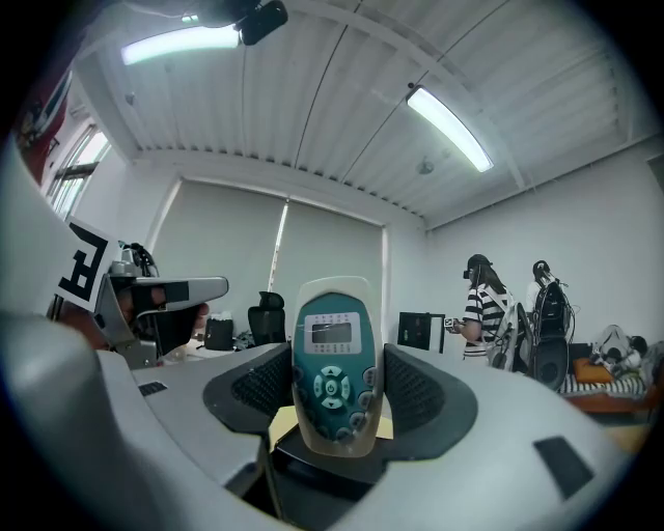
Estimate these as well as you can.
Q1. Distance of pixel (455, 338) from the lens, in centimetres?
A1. Around 223.6 centimetres

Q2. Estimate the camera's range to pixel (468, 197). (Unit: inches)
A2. Around 87.5 inches

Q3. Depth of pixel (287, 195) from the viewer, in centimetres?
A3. Around 239.0 centimetres

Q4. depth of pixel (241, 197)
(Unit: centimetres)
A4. Around 223.4 centimetres

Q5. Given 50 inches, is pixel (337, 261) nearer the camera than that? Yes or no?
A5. No

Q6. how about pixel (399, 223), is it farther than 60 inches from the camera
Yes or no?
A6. Yes

